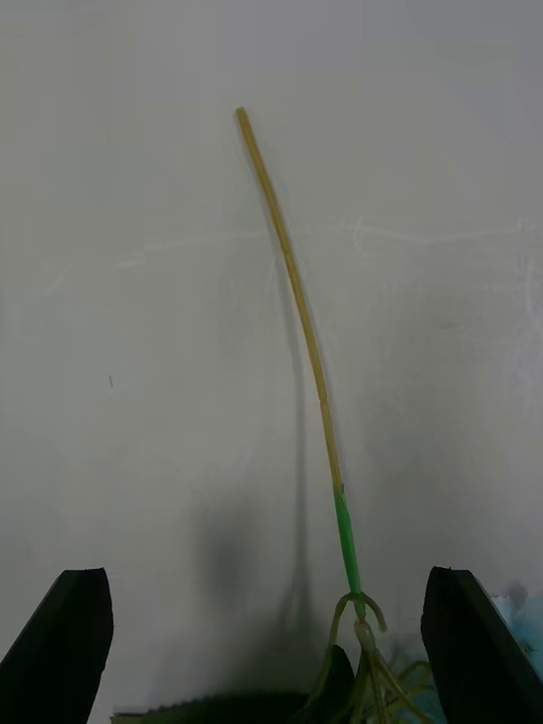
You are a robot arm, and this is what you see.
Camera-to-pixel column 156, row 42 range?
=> Looks like 14.6 cm.
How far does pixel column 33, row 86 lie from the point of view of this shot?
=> Its depth is about 14.5 cm.
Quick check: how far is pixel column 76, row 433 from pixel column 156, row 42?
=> It comes to 13.6 cm.
